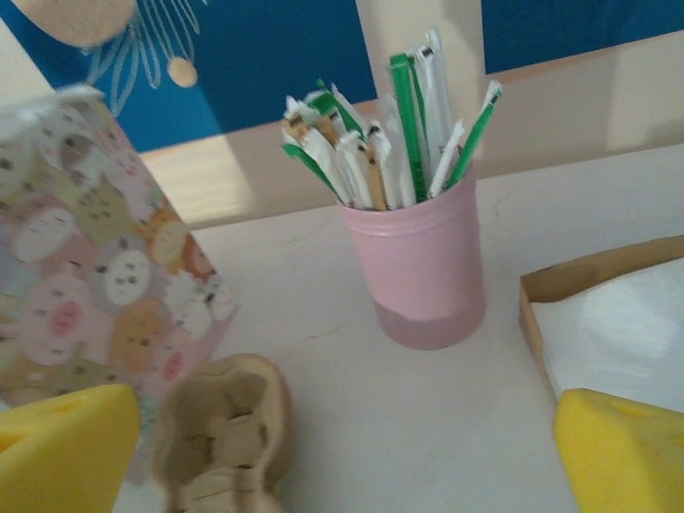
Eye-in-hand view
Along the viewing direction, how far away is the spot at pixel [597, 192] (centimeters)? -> 46.5 cm
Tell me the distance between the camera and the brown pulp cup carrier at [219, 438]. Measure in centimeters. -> 34.3 cm
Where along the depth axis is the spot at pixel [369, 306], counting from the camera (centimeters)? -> 43.9 cm
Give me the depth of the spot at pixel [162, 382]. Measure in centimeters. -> 38.2 cm
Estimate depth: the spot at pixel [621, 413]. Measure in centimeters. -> 7.8 cm
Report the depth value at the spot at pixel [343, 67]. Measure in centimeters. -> 48.8 cm
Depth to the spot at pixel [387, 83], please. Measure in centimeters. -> 49.4 cm
